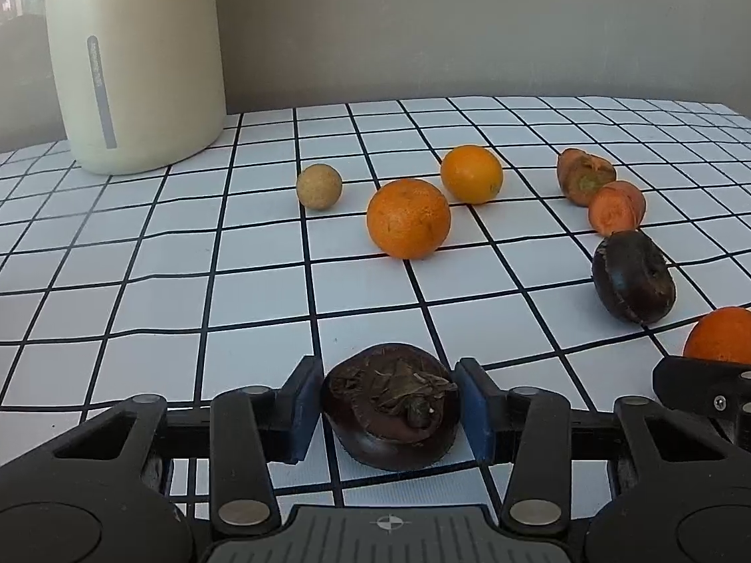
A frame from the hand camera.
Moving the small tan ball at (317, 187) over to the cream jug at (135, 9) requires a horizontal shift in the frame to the left.
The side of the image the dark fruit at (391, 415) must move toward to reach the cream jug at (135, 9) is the left.
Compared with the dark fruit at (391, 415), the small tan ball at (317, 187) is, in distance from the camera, farther.
